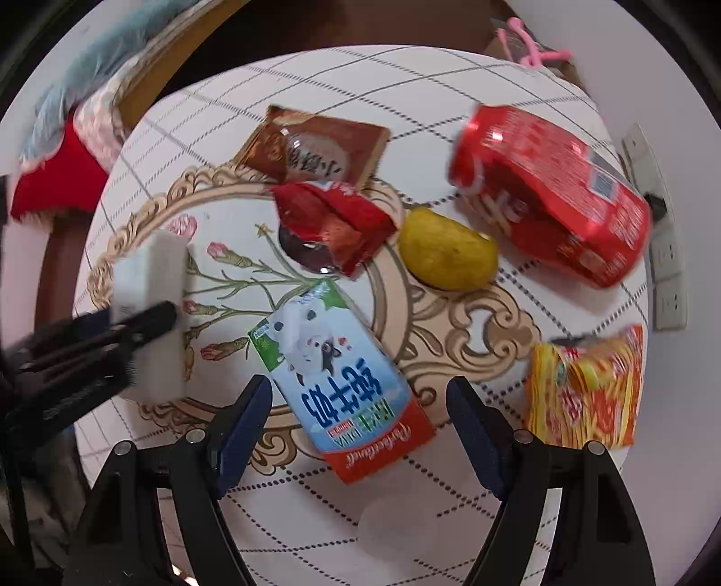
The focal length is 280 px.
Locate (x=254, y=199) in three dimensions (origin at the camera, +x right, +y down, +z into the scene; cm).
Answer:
(-6.9, -7.1, 16.3)

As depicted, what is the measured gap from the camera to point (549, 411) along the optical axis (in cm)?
10.6

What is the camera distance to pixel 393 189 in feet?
0.49

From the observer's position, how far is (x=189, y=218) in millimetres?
171

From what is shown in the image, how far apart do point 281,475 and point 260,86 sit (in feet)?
1.01

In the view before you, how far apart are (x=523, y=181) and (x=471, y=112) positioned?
0.339ft

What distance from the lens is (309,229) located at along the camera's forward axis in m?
0.15

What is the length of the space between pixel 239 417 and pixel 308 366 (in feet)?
0.18

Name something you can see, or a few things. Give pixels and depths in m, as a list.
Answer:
- yellow fruit [446,253]: 0.123 m

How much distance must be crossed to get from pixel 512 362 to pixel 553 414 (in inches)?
1.45

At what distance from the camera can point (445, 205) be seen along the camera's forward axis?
0.469 ft

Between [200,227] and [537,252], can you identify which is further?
[200,227]

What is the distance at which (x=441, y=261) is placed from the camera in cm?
12.5

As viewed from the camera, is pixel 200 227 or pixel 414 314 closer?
pixel 414 314

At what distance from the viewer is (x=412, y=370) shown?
0.14 metres

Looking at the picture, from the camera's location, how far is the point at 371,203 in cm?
14.8

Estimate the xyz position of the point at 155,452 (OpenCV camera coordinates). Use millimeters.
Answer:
(-58, 42, 55)

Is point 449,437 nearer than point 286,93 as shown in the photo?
Yes
